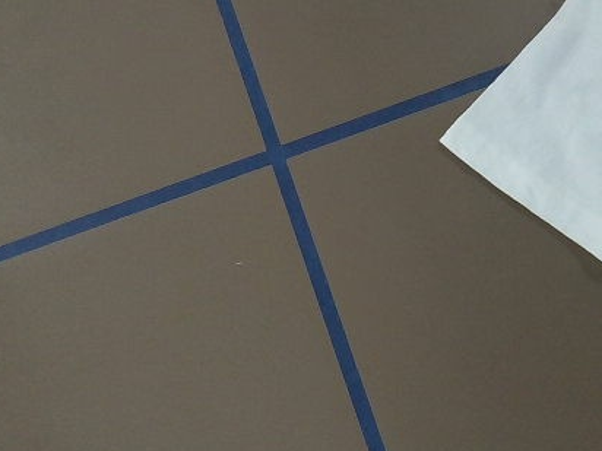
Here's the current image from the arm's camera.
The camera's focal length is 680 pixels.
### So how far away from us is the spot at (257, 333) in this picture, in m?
0.434 m

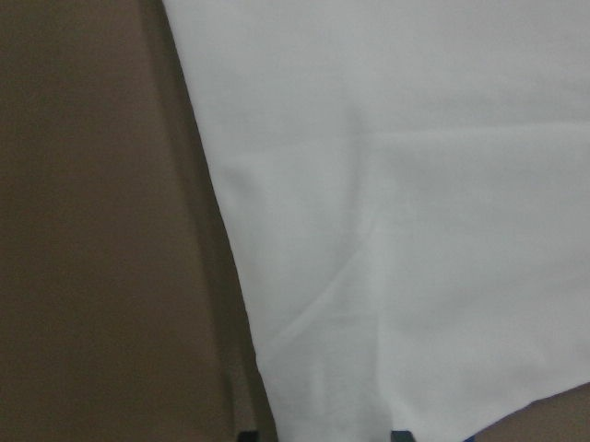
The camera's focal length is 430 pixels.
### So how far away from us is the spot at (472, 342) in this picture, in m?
0.187 m

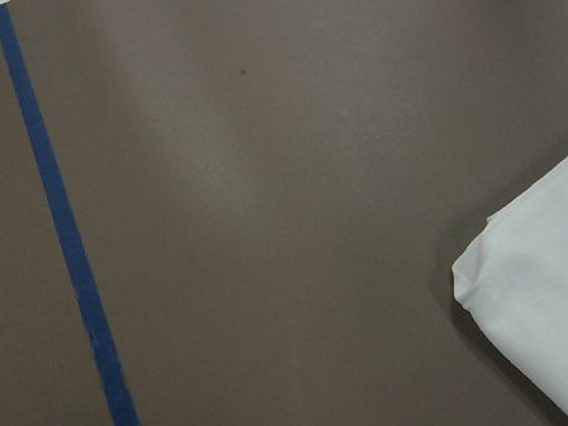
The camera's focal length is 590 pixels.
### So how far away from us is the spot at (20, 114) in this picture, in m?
0.345 m

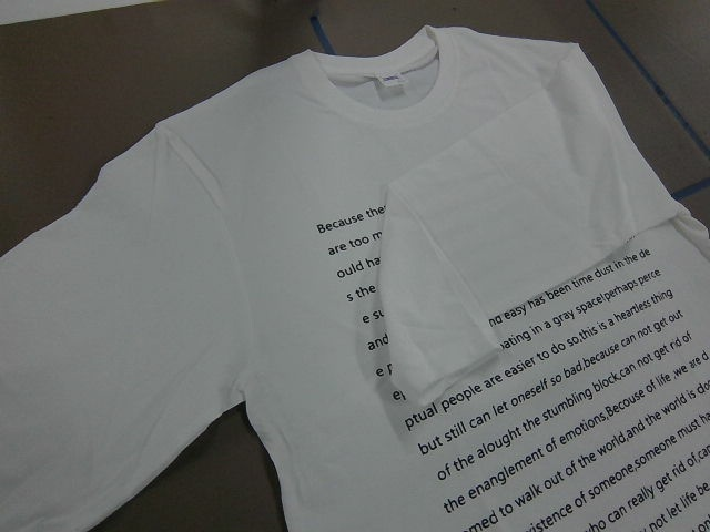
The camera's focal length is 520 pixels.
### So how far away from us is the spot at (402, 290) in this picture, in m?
0.450 m

